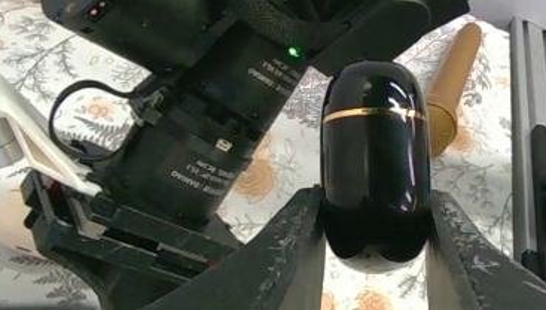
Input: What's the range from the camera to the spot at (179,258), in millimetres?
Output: Relative to the camera, the spot at (179,258) sits at a depth of 310mm.
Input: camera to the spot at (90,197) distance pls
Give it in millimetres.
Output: Relative to the camera, the spot at (90,197) sits at a depth of 292mm.
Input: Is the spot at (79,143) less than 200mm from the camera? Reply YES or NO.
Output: NO.
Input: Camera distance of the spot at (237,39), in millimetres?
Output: Measured from the camera, the spot at (237,39) is 282mm away.
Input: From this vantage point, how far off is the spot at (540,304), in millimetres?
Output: Judging by eye, the spot at (540,304) is 78mm from the camera.
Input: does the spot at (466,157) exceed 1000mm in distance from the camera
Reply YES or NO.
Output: NO.
